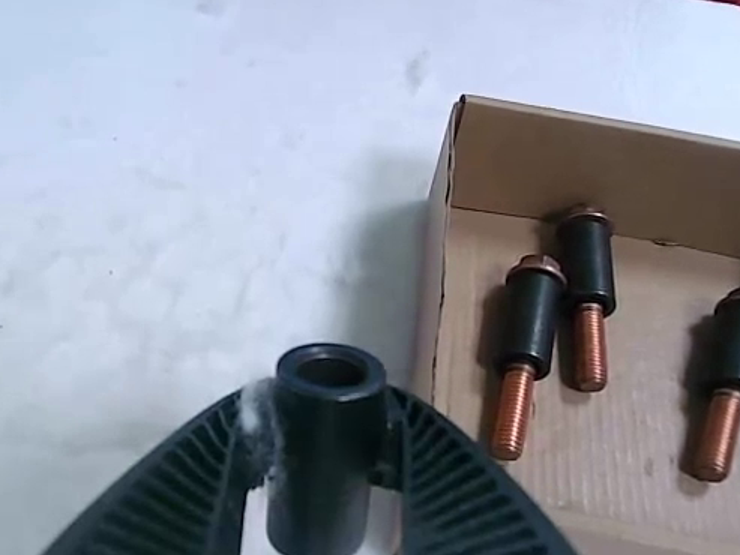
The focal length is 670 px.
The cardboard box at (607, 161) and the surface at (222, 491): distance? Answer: 7.6 inches
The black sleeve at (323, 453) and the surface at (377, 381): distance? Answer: 0.6 inches
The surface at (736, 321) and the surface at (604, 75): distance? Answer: 7.4 inches
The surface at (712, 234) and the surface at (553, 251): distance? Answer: 2.4 inches
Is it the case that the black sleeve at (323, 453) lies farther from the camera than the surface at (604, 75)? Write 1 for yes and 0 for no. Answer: 0
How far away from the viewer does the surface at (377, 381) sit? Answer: 4.8 inches
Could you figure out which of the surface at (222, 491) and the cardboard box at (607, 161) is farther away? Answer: The cardboard box at (607, 161)
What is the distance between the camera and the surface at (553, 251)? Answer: 10.4 inches
